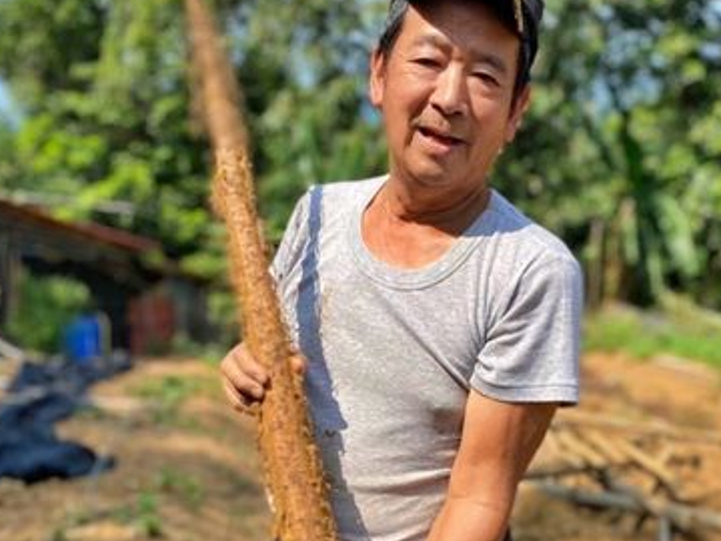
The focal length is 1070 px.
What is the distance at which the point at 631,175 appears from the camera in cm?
1582

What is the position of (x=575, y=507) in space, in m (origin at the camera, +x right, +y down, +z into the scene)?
(1.31, 1.44, 6.43)

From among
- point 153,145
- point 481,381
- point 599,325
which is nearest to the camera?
point 481,381

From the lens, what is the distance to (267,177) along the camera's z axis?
1617 centimetres

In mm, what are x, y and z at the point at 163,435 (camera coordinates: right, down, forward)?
(-1462, 1228, 8122)

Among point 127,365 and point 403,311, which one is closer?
point 403,311

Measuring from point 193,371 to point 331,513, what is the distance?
10.9 metres

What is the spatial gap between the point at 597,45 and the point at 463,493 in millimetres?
14797

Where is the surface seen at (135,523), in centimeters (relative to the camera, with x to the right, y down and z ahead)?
(-117, 132, 572)

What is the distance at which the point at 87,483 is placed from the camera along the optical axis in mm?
6476

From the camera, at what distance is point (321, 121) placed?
15505 mm

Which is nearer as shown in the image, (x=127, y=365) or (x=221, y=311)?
(x=127, y=365)

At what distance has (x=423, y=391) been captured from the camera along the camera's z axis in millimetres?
1331

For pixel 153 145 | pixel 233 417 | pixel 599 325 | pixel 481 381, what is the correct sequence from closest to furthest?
pixel 481 381, pixel 233 417, pixel 599 325, pixel 153 145

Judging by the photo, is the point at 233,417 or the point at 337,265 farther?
the point at 233,417

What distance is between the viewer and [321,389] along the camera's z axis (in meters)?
1.43

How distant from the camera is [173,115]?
17.0 m

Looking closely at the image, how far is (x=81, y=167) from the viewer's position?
1735 centimetres

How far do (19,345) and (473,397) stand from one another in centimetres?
1204

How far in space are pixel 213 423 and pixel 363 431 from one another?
25.7 feet

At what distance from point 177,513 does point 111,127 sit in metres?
12.5

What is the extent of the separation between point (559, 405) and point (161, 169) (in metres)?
16.5

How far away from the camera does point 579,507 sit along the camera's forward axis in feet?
21.1
